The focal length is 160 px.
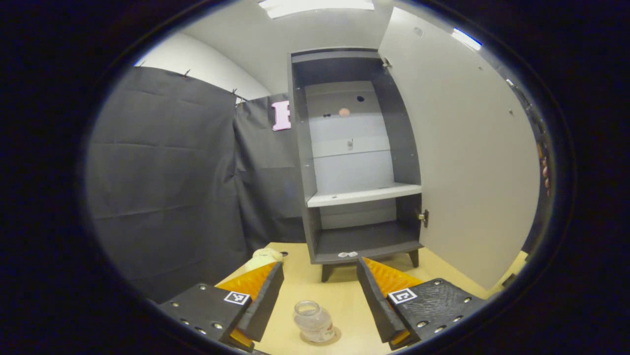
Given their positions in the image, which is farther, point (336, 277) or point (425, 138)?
point (336, 277)

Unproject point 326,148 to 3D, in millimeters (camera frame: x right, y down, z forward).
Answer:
(57, -164, 707)

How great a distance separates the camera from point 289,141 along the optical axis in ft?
3.85

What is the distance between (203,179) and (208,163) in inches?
5.44

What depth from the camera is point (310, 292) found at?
41.7cm

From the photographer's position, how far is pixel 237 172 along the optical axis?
112.3 centimetres

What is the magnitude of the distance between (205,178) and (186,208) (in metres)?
0.27

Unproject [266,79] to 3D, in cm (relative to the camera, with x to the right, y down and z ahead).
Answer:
(-91.3, -216.3, 231.9)

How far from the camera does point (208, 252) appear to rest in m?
0.75

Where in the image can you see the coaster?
(335, 338)

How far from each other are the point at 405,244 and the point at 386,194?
8.35 inches

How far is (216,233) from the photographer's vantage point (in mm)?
854

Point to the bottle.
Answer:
(313,321)

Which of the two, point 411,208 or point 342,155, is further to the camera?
point 342,155

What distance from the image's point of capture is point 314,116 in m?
0.70

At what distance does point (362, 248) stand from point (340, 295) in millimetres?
204

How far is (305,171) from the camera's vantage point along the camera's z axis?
49.2 centimetres

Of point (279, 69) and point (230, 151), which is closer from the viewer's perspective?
point (230, 151)

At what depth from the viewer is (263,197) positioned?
43.16 inches
